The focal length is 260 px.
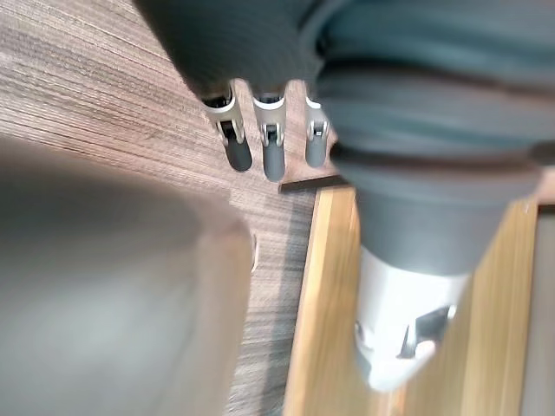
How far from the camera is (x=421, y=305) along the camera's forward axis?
0.061 m

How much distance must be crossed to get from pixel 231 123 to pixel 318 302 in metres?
0.391

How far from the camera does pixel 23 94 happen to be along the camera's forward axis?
30.6 cm

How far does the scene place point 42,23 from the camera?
12.30 inches

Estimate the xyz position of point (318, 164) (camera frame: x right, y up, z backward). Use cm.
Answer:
(2.0, 3.0, -15.2)

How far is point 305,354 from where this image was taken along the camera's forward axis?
1.465 ft

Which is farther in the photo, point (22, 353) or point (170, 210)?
point (170, 210)

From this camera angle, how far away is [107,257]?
64mm

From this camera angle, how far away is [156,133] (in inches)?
15.37

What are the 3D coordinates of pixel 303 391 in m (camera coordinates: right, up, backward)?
(0.031, -0.295, -0.441)

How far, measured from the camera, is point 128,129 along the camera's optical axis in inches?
14.55

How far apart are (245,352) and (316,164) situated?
44.9 centimetres

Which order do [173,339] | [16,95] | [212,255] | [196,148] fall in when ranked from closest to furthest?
[173,339]
[212,255]
[16,95]
[196,148]

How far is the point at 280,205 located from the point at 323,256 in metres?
0.138

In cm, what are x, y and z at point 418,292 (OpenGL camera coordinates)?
(3.1, -1.8, -6.0)

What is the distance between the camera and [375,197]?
5.6 centimetres

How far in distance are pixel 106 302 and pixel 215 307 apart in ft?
0.097

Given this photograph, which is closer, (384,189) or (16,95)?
(384,189)

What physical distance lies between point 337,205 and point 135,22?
410mm

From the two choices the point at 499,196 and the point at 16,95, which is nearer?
the point at 499,196

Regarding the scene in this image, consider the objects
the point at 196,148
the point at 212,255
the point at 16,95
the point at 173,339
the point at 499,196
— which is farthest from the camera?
the point at 196,148

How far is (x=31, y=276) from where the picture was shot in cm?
7.2

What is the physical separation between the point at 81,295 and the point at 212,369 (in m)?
0.058
